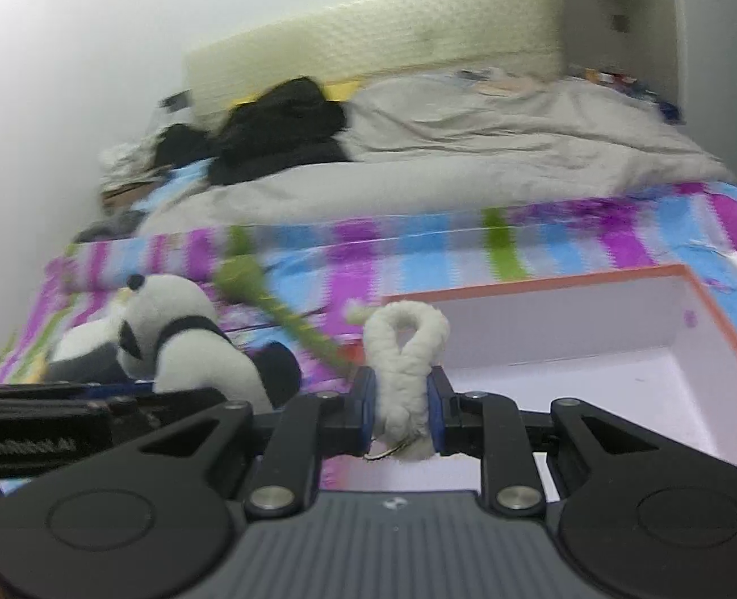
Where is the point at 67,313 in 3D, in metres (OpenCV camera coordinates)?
(-0.723, 0.046, 0.826)

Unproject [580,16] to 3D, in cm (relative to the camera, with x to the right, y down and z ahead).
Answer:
(97.8, -132.1, 146.2)

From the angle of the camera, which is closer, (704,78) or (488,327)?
(488,327)

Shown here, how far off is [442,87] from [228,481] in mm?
1191

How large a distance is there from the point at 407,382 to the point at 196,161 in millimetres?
1882

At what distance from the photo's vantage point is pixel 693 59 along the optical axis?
1.143m

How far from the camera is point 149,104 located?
1857mm

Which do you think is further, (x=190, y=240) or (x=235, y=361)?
(x=190, y=240)

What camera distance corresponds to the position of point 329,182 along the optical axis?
0.802 meters

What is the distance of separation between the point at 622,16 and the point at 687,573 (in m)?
2.300

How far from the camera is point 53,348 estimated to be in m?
0.563

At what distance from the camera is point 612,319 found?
0.402m

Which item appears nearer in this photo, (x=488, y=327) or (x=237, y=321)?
(x=488, y=327)

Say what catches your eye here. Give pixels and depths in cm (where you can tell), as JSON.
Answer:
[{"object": "box", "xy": [731, 356], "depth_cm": 26.3}, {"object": "panda", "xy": [185, 342], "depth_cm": 18.1}, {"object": "cream woolly loop keychain", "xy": [403, 350]}]

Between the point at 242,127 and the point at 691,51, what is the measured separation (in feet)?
5.794

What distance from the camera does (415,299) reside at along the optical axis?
1.410ft

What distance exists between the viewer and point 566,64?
1.606m

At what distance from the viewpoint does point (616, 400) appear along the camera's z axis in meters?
0.378
